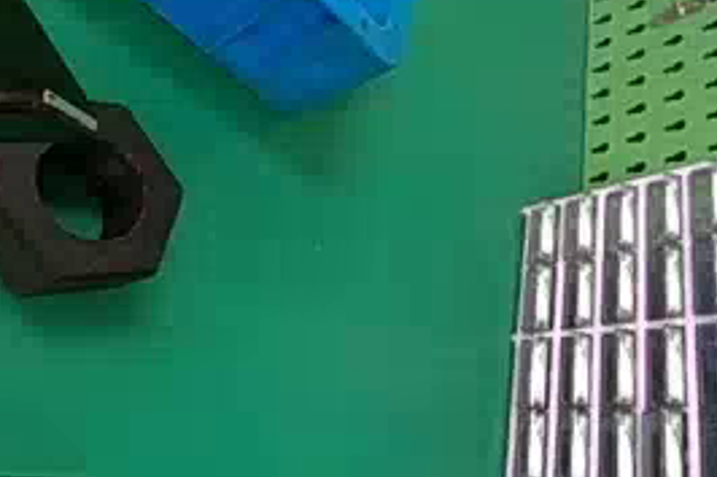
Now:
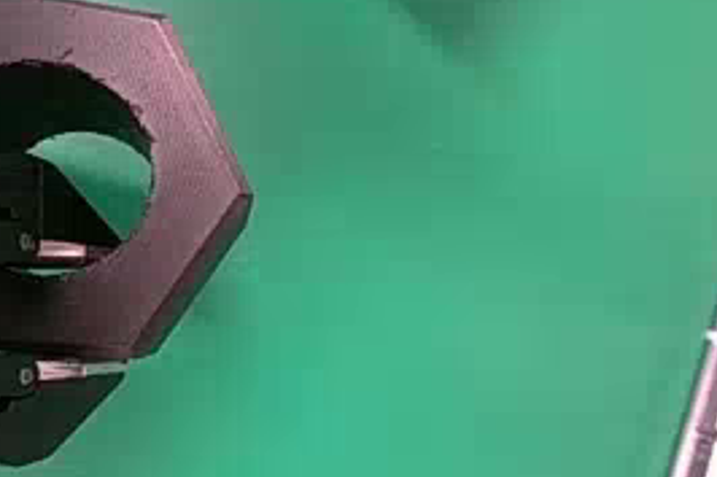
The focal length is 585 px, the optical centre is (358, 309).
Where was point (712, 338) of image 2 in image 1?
[515, 339]
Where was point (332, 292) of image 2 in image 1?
[271, 367]
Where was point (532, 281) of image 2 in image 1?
[394, 329]
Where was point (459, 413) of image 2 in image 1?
[365, 432]
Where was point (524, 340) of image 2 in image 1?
[397, 371]
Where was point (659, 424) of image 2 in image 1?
[492, 409]
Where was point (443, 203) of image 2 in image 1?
[329, 288]
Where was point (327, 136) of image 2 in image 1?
[249, 259]
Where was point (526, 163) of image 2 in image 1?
[376, 247]
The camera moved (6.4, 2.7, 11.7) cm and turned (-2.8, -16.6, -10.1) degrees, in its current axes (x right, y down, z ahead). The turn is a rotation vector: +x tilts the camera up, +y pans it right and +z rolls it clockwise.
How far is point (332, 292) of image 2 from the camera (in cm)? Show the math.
Same point in image 1: (271, 367)
Lens distortion: small
Without the rotation = (271, 367) rotated by (2.8, 16.6, 10.1) degrees = (435, 337)
Parallax in x = 435 − 332 = 103 px
Pixels from centre = 435 − 358 = 77 px
Depth = (focal length × move right − pixels from centre × move ahead) ÷ parallax = (585 × 6.4 − 77 × 11.7) ÷ 103 = (3744 − 900.9) ÷ 103 = 2843.1 ÷ 103 = 27.6 cm
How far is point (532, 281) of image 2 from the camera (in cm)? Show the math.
Same point in image 1: (394, 329)
Lens distortion: small
Without the rotation = (394, 329) rotated by (2.8, 16.6, 10.1) degrees = (569, 323)
Parallax in y = 323 − 281 = 42 px
Pixels from centre = 323 − 309 = 14 px
Depth = (focal length × move down − pixels from centre × move ahead) ÷ parallax = (585 × 2.7 − 14 × 11.7) ÷ 42 = (1579.5 − 163.8) ÷ 42 = 1415.7 ÷ 42 = 33.7 cm
